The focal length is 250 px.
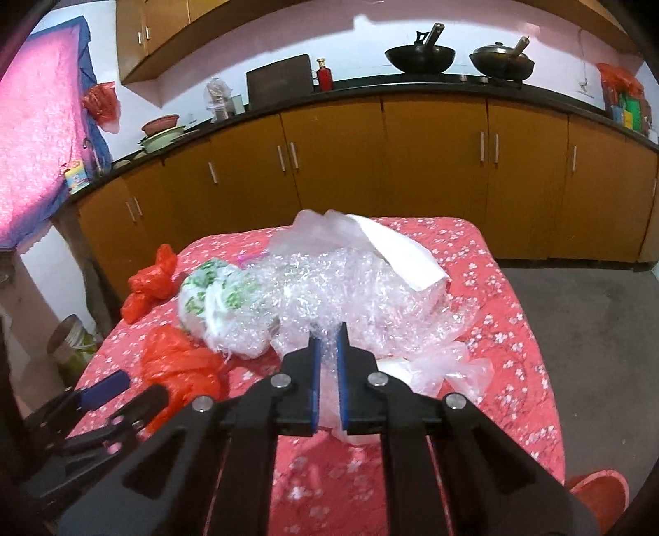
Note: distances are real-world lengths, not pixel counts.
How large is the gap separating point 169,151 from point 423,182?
1231mm

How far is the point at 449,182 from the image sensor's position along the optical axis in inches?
32.19

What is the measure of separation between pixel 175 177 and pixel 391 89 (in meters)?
1.129

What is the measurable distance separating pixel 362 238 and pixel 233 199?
109.9 centimetres

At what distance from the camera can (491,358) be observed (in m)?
0.175

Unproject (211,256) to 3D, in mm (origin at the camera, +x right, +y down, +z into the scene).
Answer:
(-203, -23, 410)

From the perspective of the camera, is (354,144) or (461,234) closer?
(461,234)

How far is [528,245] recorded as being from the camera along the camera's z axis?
0.842 metres

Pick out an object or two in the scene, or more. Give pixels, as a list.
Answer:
- clear bubble wrap (350, 289)

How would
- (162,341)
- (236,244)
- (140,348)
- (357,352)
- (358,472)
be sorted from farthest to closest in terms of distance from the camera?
(236,244), (140,348), (162,341), (358,472), (357,352)

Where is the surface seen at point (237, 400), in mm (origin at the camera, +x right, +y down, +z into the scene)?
(-29, 42, 70)

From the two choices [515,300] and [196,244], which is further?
[196,244]

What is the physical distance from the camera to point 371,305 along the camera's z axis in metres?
0.138

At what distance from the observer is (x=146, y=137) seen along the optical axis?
125.6 centimetres

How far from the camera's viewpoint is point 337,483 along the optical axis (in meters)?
0.123

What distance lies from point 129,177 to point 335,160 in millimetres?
998

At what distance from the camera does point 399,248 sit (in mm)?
163

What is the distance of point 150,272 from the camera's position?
0.997 feet
